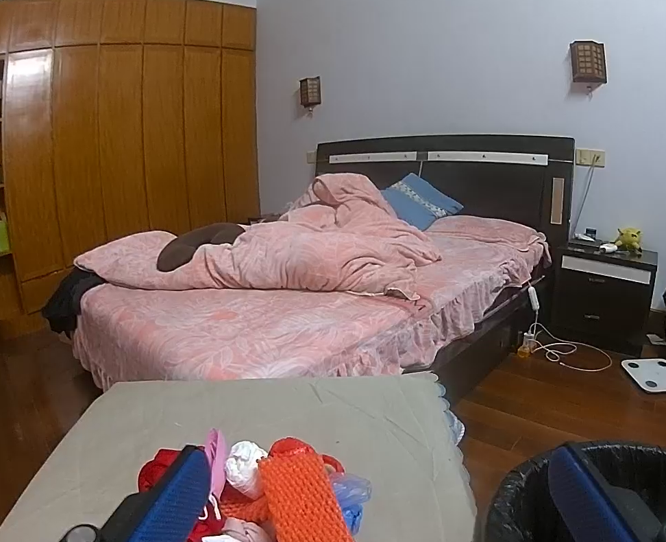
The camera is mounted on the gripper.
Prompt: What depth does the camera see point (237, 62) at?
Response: 3485 millimetres

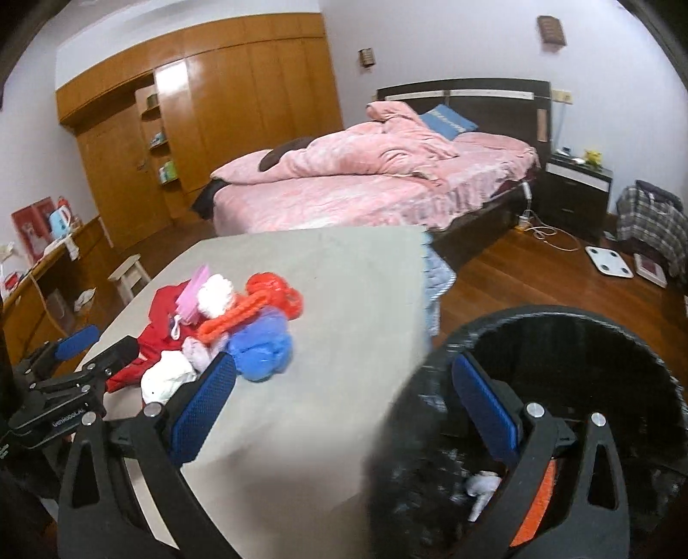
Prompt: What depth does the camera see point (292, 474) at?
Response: 163 millimetres

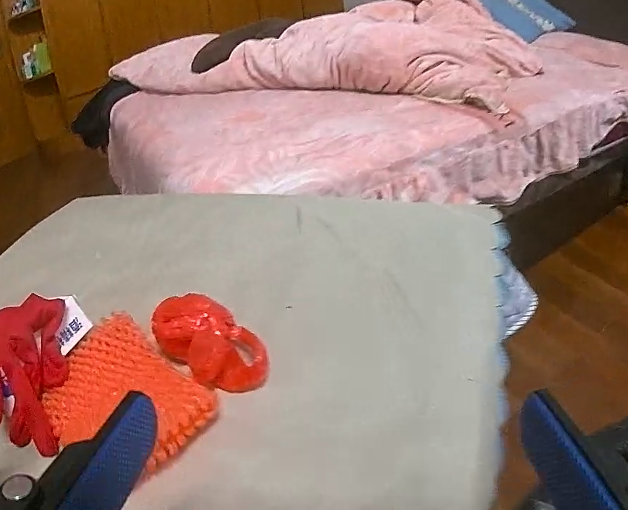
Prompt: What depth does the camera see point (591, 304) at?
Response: 960 millimetres

